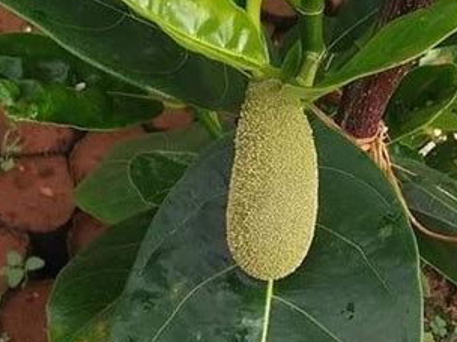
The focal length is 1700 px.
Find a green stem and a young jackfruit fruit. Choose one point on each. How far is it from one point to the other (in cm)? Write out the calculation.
Green stem: at (314, 6), depth ≈ 64.0 cm
Young jackfruit fruit: at (272, 183), depth ≈ 62.3 cm
Offset in the image plane ≈ 6.9 cm
Depth offset = 64.0 − 62.3 = 1.7 cm
Distance = √(offset in the image plane² + depth offset²) = √(6.9² + 1.7²) = 7.1 cm
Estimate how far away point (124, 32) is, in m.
0.70
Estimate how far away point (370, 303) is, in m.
0.68
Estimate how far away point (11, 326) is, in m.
1.19
